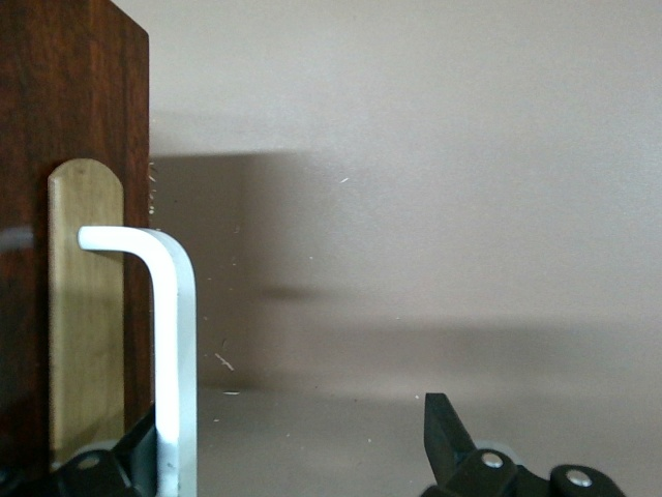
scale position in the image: Not in frame
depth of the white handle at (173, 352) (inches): 5
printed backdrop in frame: No
